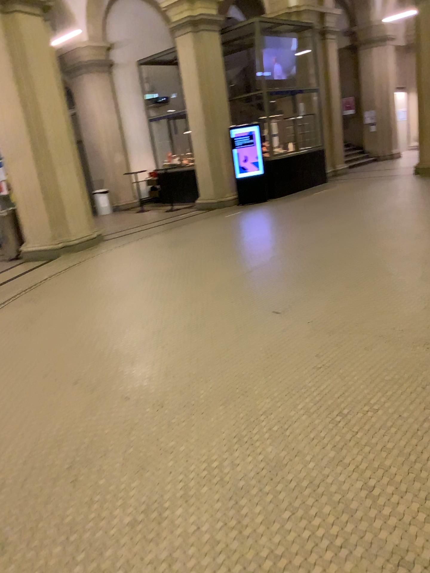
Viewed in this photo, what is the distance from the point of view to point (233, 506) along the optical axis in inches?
79.5

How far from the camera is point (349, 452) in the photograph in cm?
223

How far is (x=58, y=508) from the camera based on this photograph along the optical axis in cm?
218

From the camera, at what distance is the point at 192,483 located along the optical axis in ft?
7.21

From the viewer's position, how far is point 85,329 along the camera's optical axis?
4461mm

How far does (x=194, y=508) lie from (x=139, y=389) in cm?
124

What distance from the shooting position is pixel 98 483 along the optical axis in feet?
7.55

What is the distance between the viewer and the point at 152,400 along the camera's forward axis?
9.88 feet

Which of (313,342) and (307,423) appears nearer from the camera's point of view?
(307,423)

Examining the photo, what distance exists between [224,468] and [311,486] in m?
0.43

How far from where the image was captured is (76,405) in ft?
10.2

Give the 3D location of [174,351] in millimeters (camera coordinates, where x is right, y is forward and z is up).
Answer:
(-305, 3691, -553)

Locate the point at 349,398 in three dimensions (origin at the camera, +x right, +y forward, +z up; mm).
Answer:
(763, 2678, -667)

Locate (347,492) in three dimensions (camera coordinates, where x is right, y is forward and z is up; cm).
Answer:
(56, 199, -89)

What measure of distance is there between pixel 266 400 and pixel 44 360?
80.0 inches

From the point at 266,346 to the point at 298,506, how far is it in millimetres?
1615

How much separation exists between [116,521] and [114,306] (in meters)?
3.08

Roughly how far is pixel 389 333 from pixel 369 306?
55 cm

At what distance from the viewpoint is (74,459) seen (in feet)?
8.31
